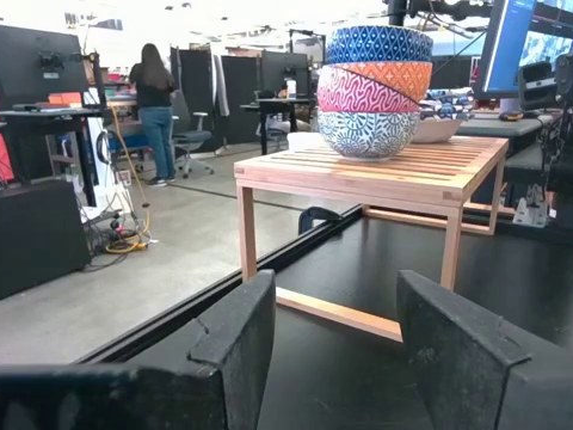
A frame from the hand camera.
Prompt: Pixel (369, 410) closer than 17 cm to the lens?
Response: no

Prompt: Need depth of pixel (17, 249) from the camera.
Response: 232 cm

Prompt: I'd like to know which is nearer the camera: pixel (30, 215) or pixel (72, 31).
Response: pixel (30, 215)

